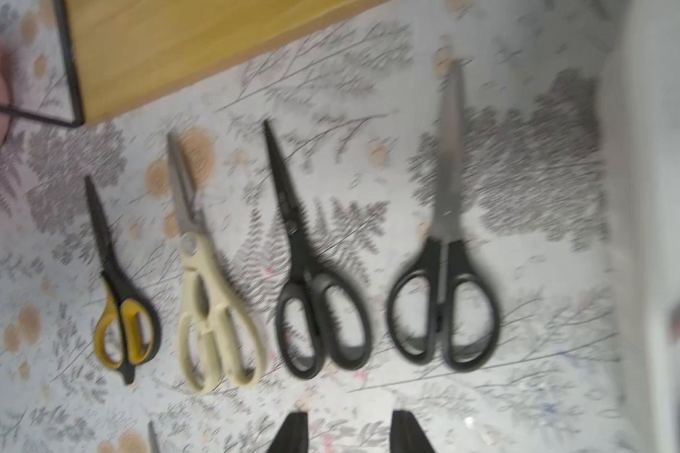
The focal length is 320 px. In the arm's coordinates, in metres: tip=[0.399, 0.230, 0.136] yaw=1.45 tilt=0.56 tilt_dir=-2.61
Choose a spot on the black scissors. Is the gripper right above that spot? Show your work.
Black scissors: pixel (312, 278)
Going straight down, the gripper lands at: (417, 324)
Error right in the picture ≈ -0.070 m
Error up in the picture ≈ 0.027 m
Picture right, in the arm's axes = (cos(yaw), sin(yaw)) = (cos(1.45), sin(1.45)) = (0.121, 0.993)
Picture up, in the arm's axes = (-sin(yaw), cos(yaw)) = (-0.993, 0.121)
Move = error right × picture right + error up × picture up = -0.070 × (0.121, 0.993) + 0.027 × (-0.993, 0.121) = (-0.035, -0.066) m
Goal = tip + move = (0.399, 0.230) + (-0.035, -0.066) = (0.364, 0.164) m
Distance to move = √((-0.035)² + (-0.066)²) = 0.075 m
Lined up (within 0.02 m)? 0.075 ≥ 0.02, so no
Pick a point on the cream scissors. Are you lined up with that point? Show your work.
Cream scissors: pixel (210, 314)
Going straight down, the gripper lands at: (417, 324)
Error right in the picture ≈ -0.158 m
Error up in the picture ≈ -0.004 m
Picture right, in the arm's axes = (cos(yaw), sin(yaw)) = (cos(1.45), sin(1.45)) = (0.121, 0.993)
Picture up, in the arm's axes = (-sin(yaw), cos(yaw)) = (-0.993, 0.121)
Move = error right × picture right + error up × picture up = -0.158 × (0.121, 0.993) + (-0.004) × (-0.993, 0.121) = (-0.015, -0.157) m
Goal = tip + move = (0.399, 0.230) + (-0.015, -0.157) = (0.384, 0.073) m
Distance to move = √((-0.015)² + (-0.157)²) = 0.158 m
Lined up (within 0.02 m)? 0.158 ≥ 0.02, so no
